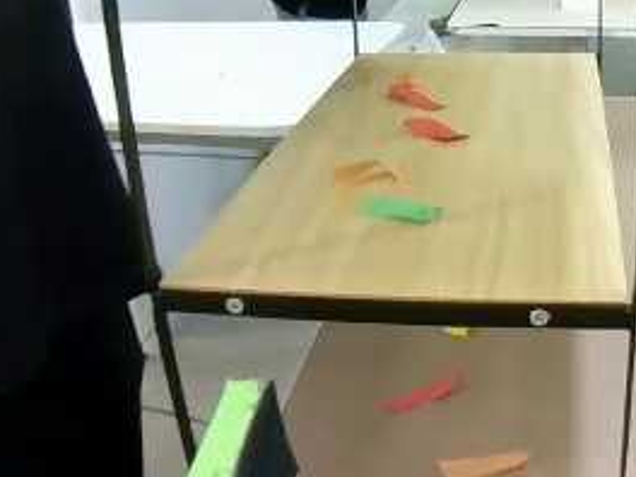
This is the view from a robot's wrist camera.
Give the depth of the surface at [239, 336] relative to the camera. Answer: Around 2328 mm.
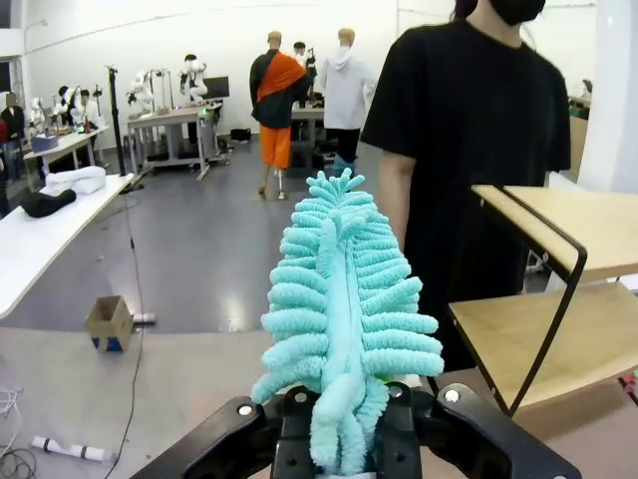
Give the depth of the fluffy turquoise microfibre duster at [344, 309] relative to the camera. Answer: Around 119 mm.
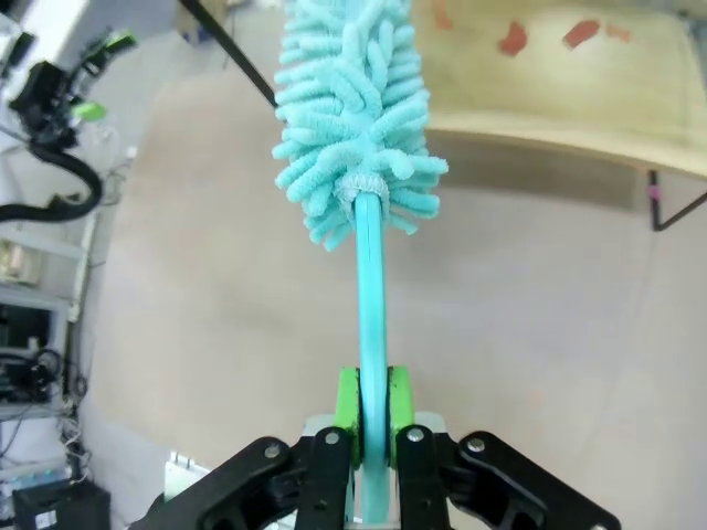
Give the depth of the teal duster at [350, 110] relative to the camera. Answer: Around 136 mm.
